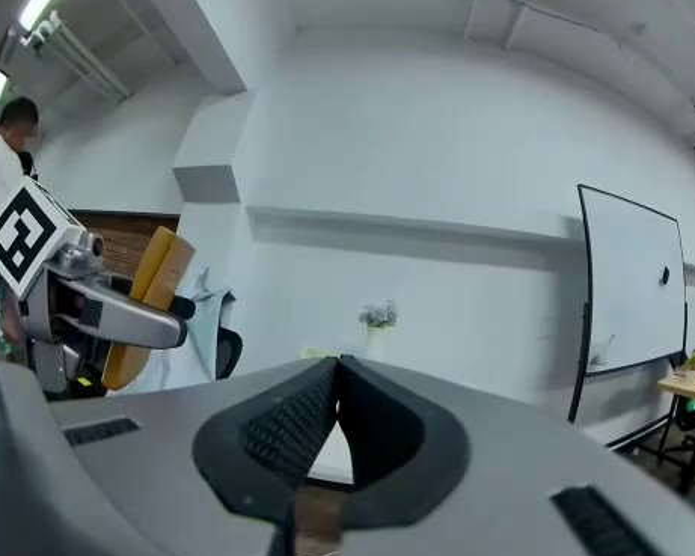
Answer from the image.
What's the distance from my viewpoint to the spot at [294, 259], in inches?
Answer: About 47.0in
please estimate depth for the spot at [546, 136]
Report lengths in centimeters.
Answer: About 98.8cm
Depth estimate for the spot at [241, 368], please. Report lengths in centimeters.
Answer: About 114.6cm
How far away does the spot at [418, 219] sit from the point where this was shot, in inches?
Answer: About 39.5in
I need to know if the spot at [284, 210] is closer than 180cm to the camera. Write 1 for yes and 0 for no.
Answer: 1
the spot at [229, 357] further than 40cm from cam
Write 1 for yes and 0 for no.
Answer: 1
